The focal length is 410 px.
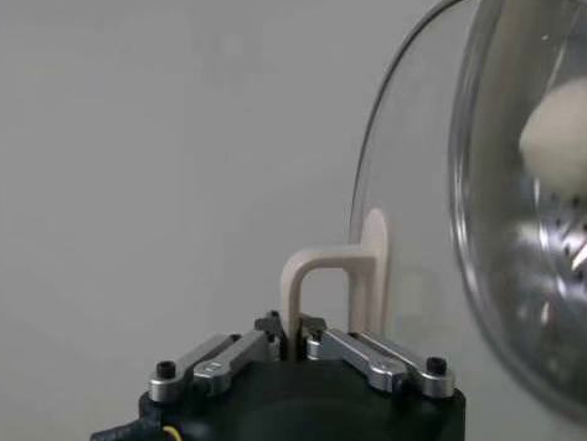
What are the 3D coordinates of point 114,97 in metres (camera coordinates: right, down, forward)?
(-0.229, -0.157, 0.507)

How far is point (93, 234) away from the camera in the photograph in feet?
1.72

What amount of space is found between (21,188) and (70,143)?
0.09 m

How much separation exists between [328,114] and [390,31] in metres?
0.12

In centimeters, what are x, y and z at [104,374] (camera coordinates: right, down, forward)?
(-26.1, 21.2, 54.1)

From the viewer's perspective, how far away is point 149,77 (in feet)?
1.65

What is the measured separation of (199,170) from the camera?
514 millimetres

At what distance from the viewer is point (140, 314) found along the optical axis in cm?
53.2

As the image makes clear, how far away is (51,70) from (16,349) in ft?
1.26

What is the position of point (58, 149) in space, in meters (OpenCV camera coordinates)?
(-0.309, -0.093, 0.515)

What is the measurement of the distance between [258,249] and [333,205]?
109 millimetres

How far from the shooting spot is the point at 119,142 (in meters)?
0.51

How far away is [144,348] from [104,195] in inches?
8.32

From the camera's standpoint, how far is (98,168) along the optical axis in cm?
51.6

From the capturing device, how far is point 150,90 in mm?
505

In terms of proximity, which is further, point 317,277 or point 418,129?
point 317,277

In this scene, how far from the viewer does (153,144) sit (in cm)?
51.2

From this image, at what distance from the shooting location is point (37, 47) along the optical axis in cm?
50.2

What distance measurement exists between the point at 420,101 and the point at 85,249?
0.46 metres
